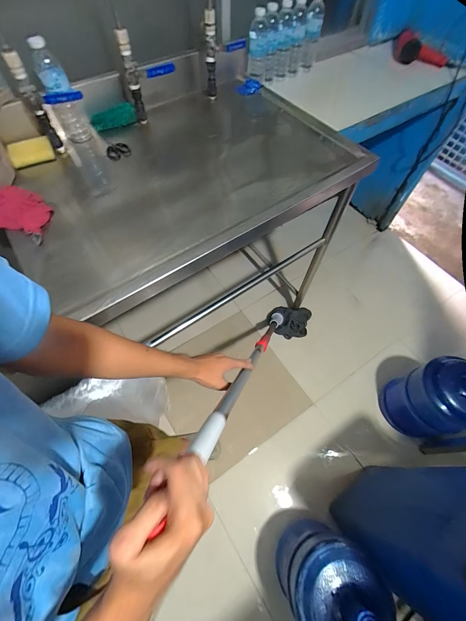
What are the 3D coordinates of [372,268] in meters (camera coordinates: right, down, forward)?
(0.813, -0.247, 1.590)

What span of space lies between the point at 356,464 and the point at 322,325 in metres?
0.663

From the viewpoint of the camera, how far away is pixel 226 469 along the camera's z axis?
112.4 centimetres

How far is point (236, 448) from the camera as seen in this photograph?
117.2 centimetres

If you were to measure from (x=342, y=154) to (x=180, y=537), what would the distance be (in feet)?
2.738

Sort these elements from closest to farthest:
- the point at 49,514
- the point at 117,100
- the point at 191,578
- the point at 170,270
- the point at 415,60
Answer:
the point at 49,514 → the point at 170,270 → the point at 117,100 → the point at 191,578 → the point at 415,60

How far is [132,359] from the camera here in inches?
16.04

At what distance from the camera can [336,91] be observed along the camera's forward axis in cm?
123.0

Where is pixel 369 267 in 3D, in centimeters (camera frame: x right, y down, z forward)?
(80.2, -25.3, 159.2)

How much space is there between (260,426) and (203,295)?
76.3cm

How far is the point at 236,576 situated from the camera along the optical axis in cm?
95.2

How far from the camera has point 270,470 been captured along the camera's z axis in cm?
113.2

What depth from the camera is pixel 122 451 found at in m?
0.448

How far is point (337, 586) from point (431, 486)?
34.1cm

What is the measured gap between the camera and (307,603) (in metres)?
0.681

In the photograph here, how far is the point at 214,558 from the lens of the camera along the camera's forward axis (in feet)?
3.223

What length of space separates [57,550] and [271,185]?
73.3cm

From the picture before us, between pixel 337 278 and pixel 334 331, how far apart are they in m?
0.352

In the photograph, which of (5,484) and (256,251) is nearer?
(5,484)

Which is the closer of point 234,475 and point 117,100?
point 117,100

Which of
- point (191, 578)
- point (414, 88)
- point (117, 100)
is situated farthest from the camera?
point (414, 88)

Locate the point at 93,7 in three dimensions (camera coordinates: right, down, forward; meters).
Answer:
(-0.350, -0.762, 0.682)

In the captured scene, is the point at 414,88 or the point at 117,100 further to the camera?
the point at 414,88
